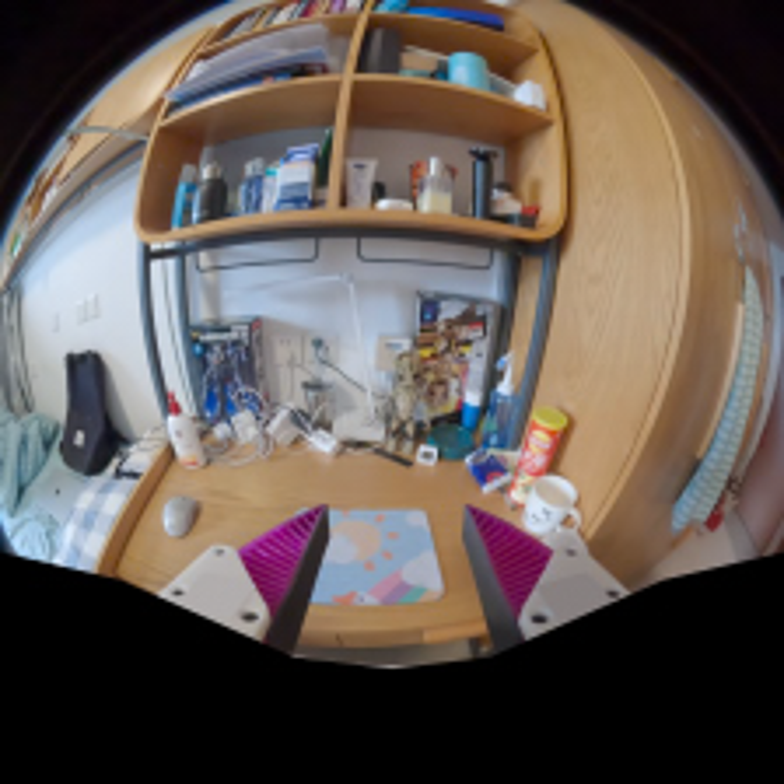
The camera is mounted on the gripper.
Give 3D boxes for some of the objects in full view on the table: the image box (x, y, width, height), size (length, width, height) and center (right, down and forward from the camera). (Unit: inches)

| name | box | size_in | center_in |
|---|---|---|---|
| white computer mouse | [164, 497, 36, 42] | [3.5, 2.8, 1.3] | [-16.9, 10.0, 18.6] |
| white mug | [522, 476, 59, 60] | [4.7, 3.6, 3.6] | [12.4, 9.2, 20.4] |

